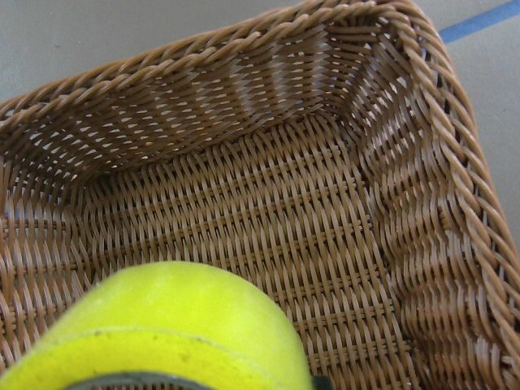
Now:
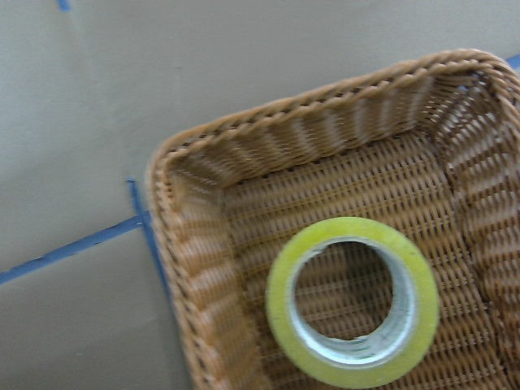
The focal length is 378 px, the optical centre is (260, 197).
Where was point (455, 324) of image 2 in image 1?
[367, 370]
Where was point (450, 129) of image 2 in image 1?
[361, 107]
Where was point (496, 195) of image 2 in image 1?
[413, 189]
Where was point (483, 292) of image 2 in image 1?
[404, 326]
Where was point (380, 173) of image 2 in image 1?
[277, 165]
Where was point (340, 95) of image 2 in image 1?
[201, 51]
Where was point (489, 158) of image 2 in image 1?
[403, 140]
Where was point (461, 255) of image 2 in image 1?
[377, 274]
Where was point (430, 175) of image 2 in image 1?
[339, 168]
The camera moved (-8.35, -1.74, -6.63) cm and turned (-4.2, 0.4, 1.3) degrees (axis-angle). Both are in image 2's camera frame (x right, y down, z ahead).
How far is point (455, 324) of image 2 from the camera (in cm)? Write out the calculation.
In image 1: (367, 370)
Lens distortion: small
Without the rotation = (367, 370) rotated by (4.2, -0.4, -1.3) degrees = (364, 335)
Parallax in x = 364 - 455 = -91 px
Pixels from centre = 364 - 260 = 104 px
Depth = (focal length * move right - pixels from centre * move ahead) / parallax = (378 * (-8.35) - 104 * (-6.63)) / (-91) = (-3156.3 - (-689.52)) / (-91) = -2466.78 / (-91) = 27.1 cm
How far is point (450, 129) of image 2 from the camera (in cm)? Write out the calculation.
In image 1: (361, 107)
Lens distortion: small
Without the rotation = (361, 107) rotated by (4.2, -0.4, -1.3) degrees = (358, 75)
Parallax in x = 358 - 450 = -92 px
Pixels from centre = 358 - 260 = 98 px
Depth = (focal length * move right - pixels from centre * move ahead) / parallax = (378 * (-8.35) - 98 * (-6.63)) / (-92) = (-3156.3 - (-649.74)) / (-92) = -2506.56 / (-92) = 27.2 cm
